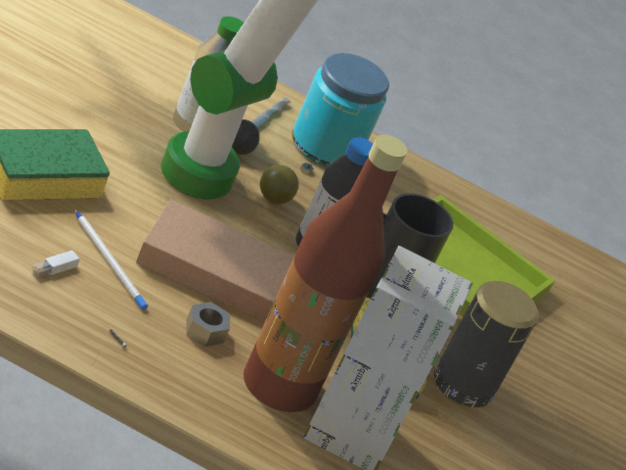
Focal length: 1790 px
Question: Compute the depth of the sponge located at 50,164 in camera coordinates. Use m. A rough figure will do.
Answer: 1.8

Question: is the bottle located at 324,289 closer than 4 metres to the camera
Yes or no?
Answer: Yes.

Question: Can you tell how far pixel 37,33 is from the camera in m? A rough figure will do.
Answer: 2.1

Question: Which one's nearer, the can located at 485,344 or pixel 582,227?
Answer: can located at 485,344

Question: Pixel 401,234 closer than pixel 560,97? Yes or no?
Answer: Yes.

